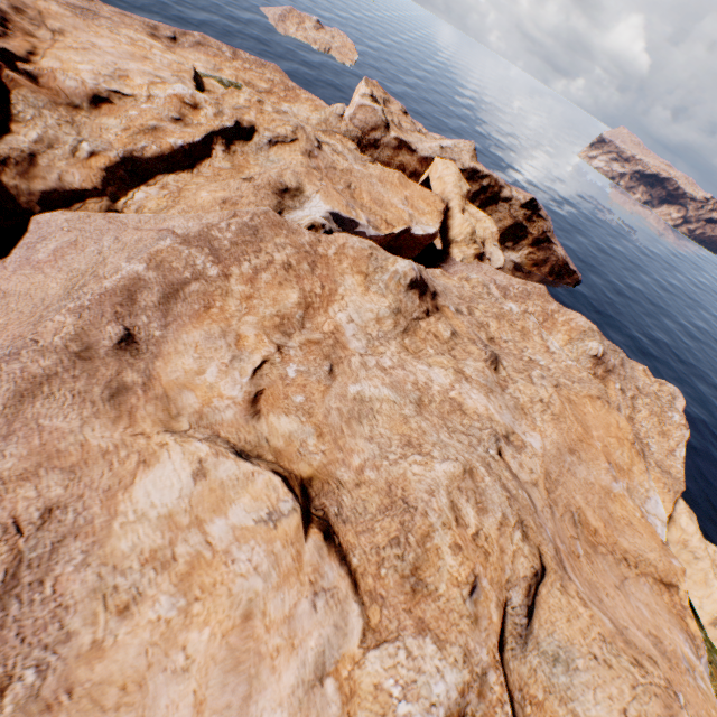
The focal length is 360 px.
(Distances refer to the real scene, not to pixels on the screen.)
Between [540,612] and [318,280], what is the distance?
851 inches

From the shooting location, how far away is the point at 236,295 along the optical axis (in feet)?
66.7

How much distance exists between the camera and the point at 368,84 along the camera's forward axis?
6562 cm

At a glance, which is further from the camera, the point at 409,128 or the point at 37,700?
the point at 409,128

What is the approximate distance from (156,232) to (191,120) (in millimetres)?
17435

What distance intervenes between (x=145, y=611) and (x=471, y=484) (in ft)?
44.0

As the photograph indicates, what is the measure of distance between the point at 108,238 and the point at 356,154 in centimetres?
3723

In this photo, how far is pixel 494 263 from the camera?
5119 cm

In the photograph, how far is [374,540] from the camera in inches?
585

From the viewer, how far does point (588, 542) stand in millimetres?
20531

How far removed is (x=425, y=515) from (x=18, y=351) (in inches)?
686

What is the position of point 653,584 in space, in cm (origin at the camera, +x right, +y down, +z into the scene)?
(1660, 1269, 2016)

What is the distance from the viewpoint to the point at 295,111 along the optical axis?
51625mm

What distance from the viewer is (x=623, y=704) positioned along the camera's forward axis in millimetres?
14453

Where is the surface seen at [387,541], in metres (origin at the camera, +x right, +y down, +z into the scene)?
(1.17, 7.49, 14.66)

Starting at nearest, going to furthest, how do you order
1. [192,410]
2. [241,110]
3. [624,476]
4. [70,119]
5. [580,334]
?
[192,410] < [624,476] < [70,119] < [241,110] < [580,334]

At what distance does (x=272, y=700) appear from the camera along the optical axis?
35.5 feet

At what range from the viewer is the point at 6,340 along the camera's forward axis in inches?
577

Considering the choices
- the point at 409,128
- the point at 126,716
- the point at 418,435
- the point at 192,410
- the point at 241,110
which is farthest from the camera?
the point at 409,128

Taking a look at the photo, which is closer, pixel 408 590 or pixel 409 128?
pixel 408 590

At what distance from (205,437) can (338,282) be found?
14488 millimetres

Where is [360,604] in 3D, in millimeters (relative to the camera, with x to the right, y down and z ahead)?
(63, 9217, 13438)

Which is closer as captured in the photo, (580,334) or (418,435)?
(418,435)
